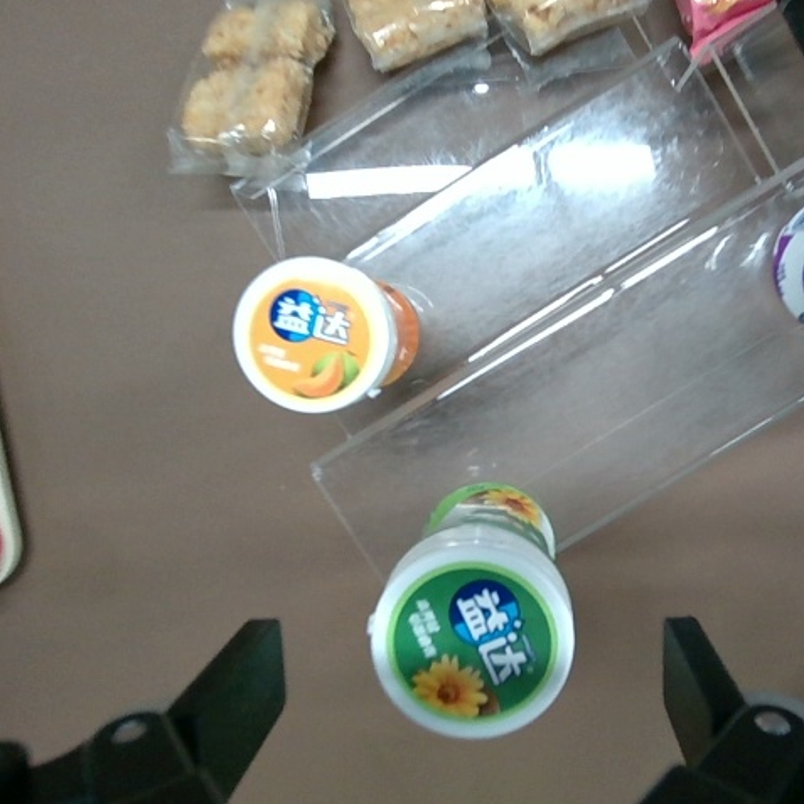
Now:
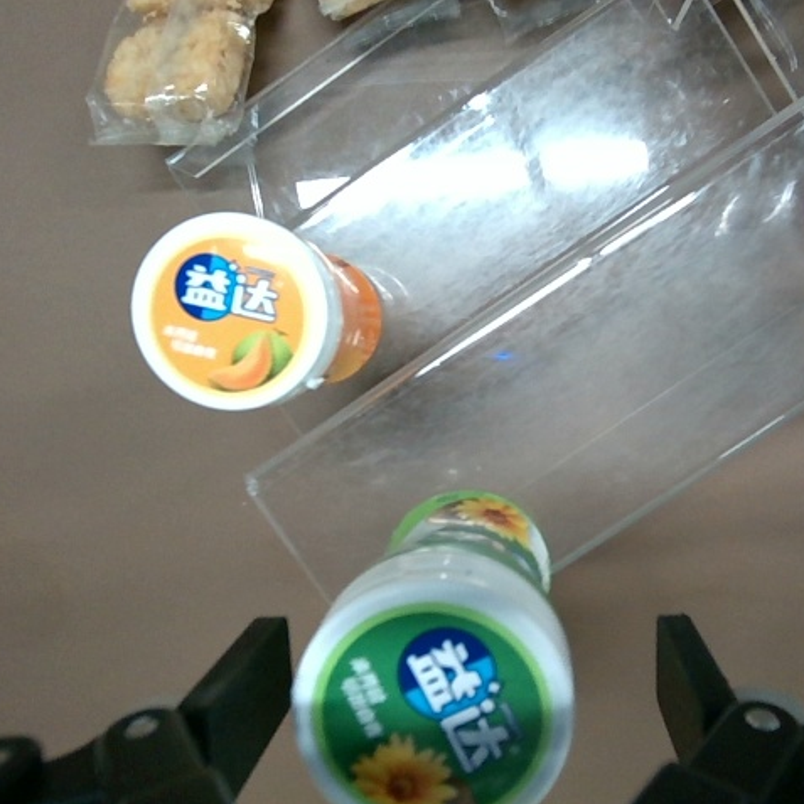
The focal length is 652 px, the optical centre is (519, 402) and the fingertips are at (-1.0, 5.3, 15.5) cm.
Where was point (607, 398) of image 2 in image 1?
[606, 413]
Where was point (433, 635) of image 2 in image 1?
[476, 585]
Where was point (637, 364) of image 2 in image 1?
[631, 387]
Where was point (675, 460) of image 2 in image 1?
[659, 465]
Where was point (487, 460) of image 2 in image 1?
[507, 459]
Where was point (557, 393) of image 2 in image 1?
[565, 407]
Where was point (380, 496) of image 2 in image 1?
[418, 485]
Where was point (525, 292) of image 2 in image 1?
[542, 325]
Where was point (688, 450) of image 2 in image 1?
[670, 457]
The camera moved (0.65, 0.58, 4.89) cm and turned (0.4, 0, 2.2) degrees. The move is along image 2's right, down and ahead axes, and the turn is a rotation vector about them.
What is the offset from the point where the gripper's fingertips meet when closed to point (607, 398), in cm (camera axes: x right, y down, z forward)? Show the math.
Match in image 1: (606, 413)
Lens distortion: small
With the camera's turn undone = (606, 413) rotated by (-0.4, 0, -2.2) degrees = (606, 414)
Parallax in y = 414 − 398 = 16 px
Pixels from centre = 414 − 402 = 12 px
Depth = (focal length × move down − pixels from centre × move ahead) / parallax = (652 × 0.58 − 12 × 4.89) / 16 = (378.16 − 58.68) / 16 = 319.48 / 16 = 20.0 cm
Right of the camera = (x − centre x) × depth / focal length = (607 − 519) × 20.0 / 652 = 2.7 cm
Down from the camera = (y − centre y) × depth / focal length = (398 − 402) × 20.0 / 652 = -0.1 cm
From the fingertips = (right, down, depth) − fingertips = (2.7, -0.1, 20.0) − (-1.0, 5.3, 15.5) = (3.7, -5.4, 4.5) cm
Between the fingers? no
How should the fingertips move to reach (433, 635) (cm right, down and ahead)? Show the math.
Match in image 1: (476, 585)
Lens distortion: small
With the camera's turn undone = (476, 585) rotated by (-0.4, 0, -2.2) degrees = (483, 591)
Parallax in x = 483 − 433 = 50 px
Pixels from centre = 483 − 519 = -36 px
Depth = (focal length × move right − pixels from centre × move ahead) / parallax = (652 × 0.65 − (-36) × 4.89) / 50 = (423.8 − (-176.04)) / 50 = 599.84 / 50 = 12.0 cm
Right of the camera = (x − centre x) × depth / focal length = (433 − 519) × 12.0 / 652 = -1.6 cm
Down from the camera = (y − centre y) × depth / focal length = (635 − 402) × 12.0 / 652 = 4.3 cm
From the fingertips = (right, down, depth) − fingertips = (-1.6, 4.3, 12.0) − (-1.0, 5.3, 15.5) = (-0.6, -1.0, -3.5) cm
Between the fingers? maybe
